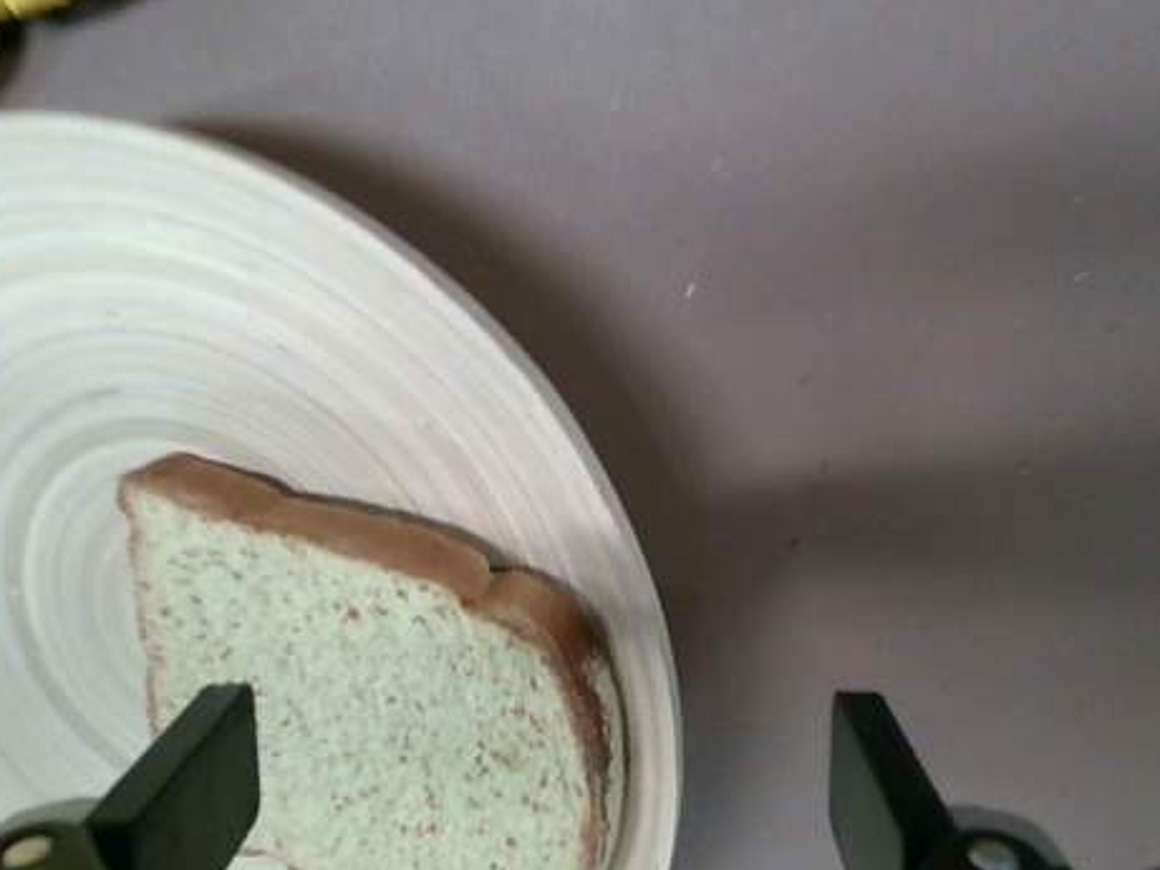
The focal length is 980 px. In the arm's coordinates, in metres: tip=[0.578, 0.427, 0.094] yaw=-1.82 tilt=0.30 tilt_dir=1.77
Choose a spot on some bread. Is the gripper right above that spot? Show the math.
Bread: pixel (440, 704)
Going straight down, the gripper lands at: (627, 575)
Error right in the picture ≈ -0.044 m
Error up in the picture ≈ -0.036 m
Picture right, in the arm's axes = (cos(yaw), sin(yaw)) = (cos(-1.82), sin(-1.82)) = (-0.247, -0.969)
Picture up, in the arm's axes = (-sin(yaw), cos(yaw)) = (0.969, -0.247)
Move = error right × picture right + error up × picture up = -0.044 × (-0.247, -0.969) + (-0.036) × (0.969, -0.247) = (-0.024, 0.052) m
Goal = tip + move = (0.578, 0.427) + (-0.024, 0.052) = (0.554, 0.479) m
Length of the move = √((-0.024)² + 0.052²) = 0.057 m
Lined up (within 0.02 m)? 0.057 ≥ 0.02, so no
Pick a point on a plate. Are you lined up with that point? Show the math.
Plate: pixel (51, 301)
Going straight down, the gripper lands at: (627, 575)
Error right in the picture ≈ -0.160 m
Error up in the picture ≈ 0.052 m
Picture right, in the arm's axes = (cos(yaw), sin(yaw)) = (cos(-1.82), sin(-1.82)) = (-0.247, -0.969)
Picture up, in the arm's axes = (-sin(yaw), cos(yaw)) = (0.969, -0.247)
Move = error right × picture right + error up × picture up = -0.160 × (-0.247, -0.969) + 0.052 × (0.969, -0.247) = (0.090, 0.142) m
Goal = tip + move = (0.578, 0.427) + (0.090, 0.142) = (0.668, 0.569) m
Length of the move = √(0.090² + 0.142²) = 0.168 m
Lined up (within 0.02 m)? 0.168 ≥ 0.02, so no
